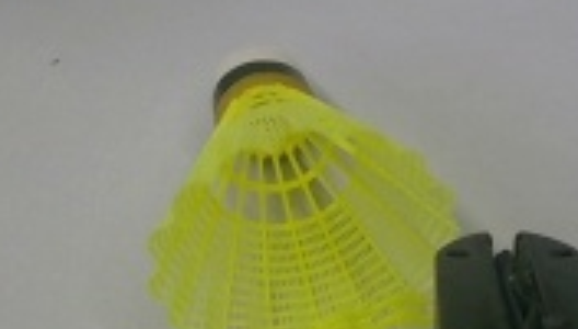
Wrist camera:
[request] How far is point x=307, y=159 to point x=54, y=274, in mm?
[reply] Straight-line distance, point x=307, y=159 to point x=54, y=274: 72mm.
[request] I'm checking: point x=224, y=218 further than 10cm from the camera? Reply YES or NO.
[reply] YES.
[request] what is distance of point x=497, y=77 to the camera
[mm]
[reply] In camera coordinates, point x=497, y=77 has a depth of 209mm.
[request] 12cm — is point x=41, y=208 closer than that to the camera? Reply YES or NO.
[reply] NO.
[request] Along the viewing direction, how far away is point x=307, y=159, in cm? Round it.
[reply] The z-distance from the camera to point x=307, y=159 is 19cm.
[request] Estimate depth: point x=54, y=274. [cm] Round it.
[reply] Relative to the camera, point x=54, y=274 sits at a depth of 20cm.
